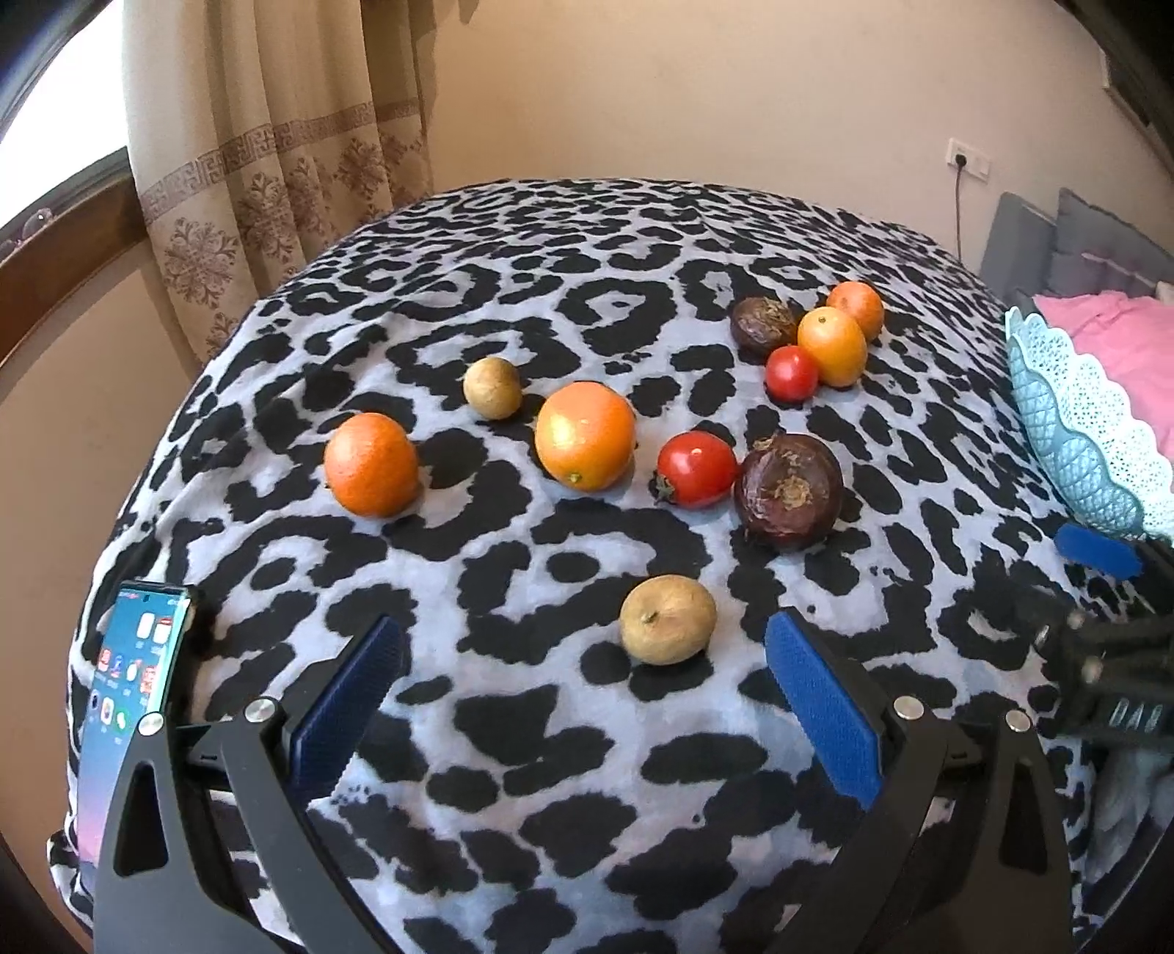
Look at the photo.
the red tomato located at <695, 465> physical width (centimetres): 3
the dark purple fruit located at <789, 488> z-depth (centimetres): 15
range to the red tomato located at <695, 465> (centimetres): 15
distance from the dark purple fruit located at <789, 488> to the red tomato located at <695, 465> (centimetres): 3
